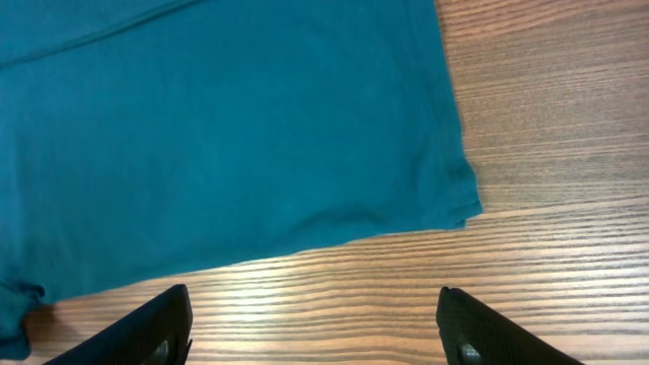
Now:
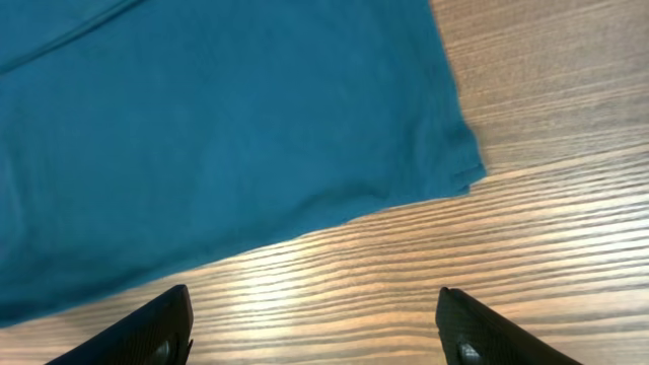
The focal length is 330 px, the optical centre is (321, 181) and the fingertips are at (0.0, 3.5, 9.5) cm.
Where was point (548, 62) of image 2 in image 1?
[547, 114]
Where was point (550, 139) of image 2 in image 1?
[543, 184]
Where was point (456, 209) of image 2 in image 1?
[450, 241]
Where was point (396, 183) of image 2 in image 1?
[396, 212]
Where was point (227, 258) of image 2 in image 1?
[221, 267]
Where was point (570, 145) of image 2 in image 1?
[561, 192]
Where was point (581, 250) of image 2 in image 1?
[564, 292]
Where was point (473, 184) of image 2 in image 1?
[468, 219]
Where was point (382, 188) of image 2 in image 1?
[382, 214]
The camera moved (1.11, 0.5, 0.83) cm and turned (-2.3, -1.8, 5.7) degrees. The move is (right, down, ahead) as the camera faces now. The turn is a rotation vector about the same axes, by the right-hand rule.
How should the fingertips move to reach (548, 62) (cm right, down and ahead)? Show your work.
Match in image 1: (547, 114)
Lens distortion: small
Corrected for the turn = (547, 114) rotated by (2.3, 1.8, -5.7) degrees = (556, 75)
Disparity in y = 75 - 62 = 13 px
Pixels from centre = 75 - 181 = -106 px
Depth = (focal length * move down - pixels from centre * move ahead) / disparity = (330 * 0.5 - (-106) * 0.83) / 13 = (165 - (-87.98)) / 13 = 252.98 / 13 = 19.5 cm
Right of the camera: about 13.6 cm
Down from the camera: about -7.1 cm
Offset = (right, down, depth) - fingertips = (13.6, -7.1, 19.5) - (0.0, 3.5, 9.5) = (13.6, -10.6, 10.0) cm
Between the fingers? no
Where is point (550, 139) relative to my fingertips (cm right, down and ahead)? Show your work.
Match in image 1: (543, 184)
Lens distortion: small
Corrected for the turn = (543, 184) rotated by (2.3, 1.8, -5.7) degrees = (557, 148)
Disparity in y = 148 - 139 = 9 px, too small to triangulate
Depth by eye: about 21.2 cm
Right of the camera: about 14.9 cm
Down from the camera: about -2.7 cm
Offset = (right, down, depth) - fingertips = (14.9, -2.7, 21.2) - (0.0, 3.5, 9.5) = (14.9, -6.2, 11.7) cm
Between the fingers? no
